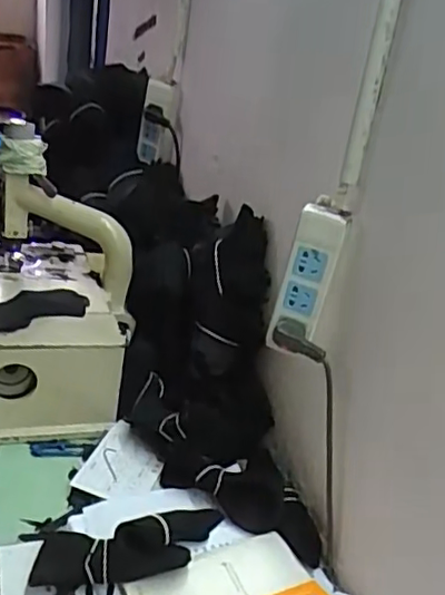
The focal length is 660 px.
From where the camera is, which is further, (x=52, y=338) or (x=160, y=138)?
(x=160, y=138)

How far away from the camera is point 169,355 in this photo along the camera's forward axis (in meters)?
0.954

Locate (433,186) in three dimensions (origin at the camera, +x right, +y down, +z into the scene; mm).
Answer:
(249, -130, 801)

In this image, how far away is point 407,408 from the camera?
75.4cm

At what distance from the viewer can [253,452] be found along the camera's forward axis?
2.815ft

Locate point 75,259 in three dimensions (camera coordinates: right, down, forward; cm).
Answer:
(-24.8, -6.4, 110.5)

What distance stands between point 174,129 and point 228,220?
0.388m

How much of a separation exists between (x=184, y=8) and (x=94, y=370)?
85.9 centimetres

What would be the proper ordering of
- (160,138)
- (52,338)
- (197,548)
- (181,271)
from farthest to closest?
(160,138)
(181,271)
(52,338)
(197,548)

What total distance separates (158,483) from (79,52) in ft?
7.685

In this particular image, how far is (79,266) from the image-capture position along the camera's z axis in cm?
108.2

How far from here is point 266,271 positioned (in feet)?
2.962

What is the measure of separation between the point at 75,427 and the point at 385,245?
491mm

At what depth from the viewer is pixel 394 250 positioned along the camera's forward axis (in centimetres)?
90.5

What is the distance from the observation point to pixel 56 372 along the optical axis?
874 mm

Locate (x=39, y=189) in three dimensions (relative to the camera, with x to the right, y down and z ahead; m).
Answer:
(-0.278, -0.163, 1.000)

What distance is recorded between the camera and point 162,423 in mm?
869

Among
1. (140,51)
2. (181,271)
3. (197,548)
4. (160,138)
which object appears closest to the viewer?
(197,548)

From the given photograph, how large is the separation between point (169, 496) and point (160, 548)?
105 millimetres

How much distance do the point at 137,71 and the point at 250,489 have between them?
111.3cm

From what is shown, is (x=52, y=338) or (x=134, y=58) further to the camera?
(x=134, y=58)

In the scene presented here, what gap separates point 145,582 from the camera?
2.217ft

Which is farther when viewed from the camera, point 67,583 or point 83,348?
point 83,348
